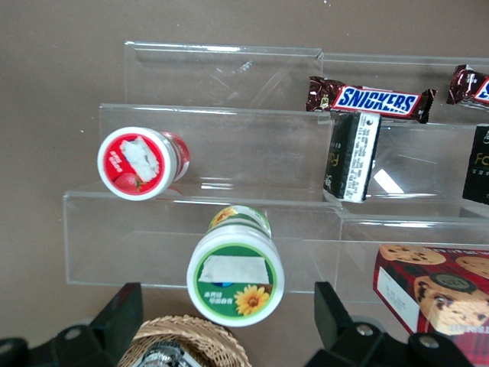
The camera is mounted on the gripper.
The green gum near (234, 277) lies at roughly sixteen centimetres from the camera.
